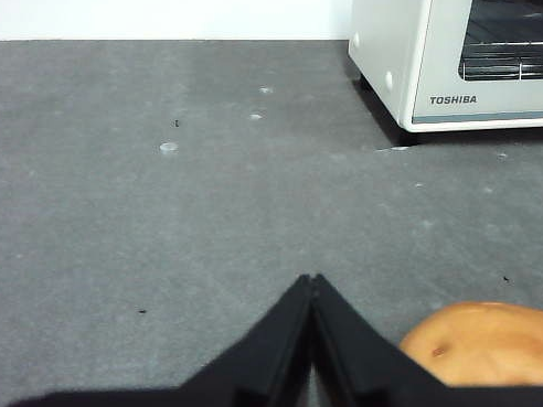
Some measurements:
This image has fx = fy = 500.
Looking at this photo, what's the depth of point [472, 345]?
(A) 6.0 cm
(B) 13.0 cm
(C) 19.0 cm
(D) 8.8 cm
(C) 19.0 cm
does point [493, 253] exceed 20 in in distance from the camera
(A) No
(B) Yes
(A) No
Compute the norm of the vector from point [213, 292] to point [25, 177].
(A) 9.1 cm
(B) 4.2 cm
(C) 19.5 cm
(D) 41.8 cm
(C) 19.5 cm
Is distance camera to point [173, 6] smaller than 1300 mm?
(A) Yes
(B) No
(A) Yes
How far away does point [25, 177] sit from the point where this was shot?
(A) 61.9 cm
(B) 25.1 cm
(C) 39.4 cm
(C) 39.4 cm
